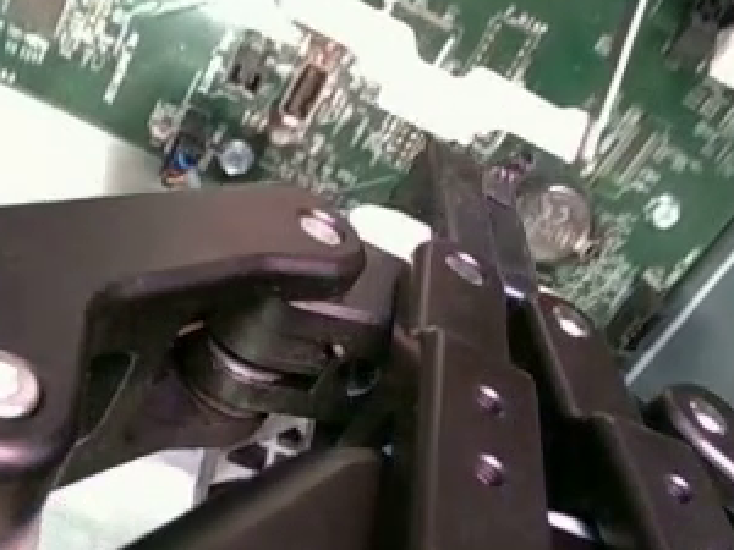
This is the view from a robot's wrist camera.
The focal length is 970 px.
What is the distance between the camera and the surface at (69,103)? (Unit: cm) Leave out the unit. 21.8
How far is the surface at (563,99) from me, looking through this camera? (Unit: cm) Leave out the unit. 21.5
In this image, which is closer: the surface at (113,6) or the surface at (64,426)? surface at (64,426)
Need to know the nearer one: the surface at (25,174) or the surface at (441,367). surface at (441,367)
How far away does the surface at (683,6) sit from the point where this was shot? (Unit: cm) Leave out the unit. 19.9
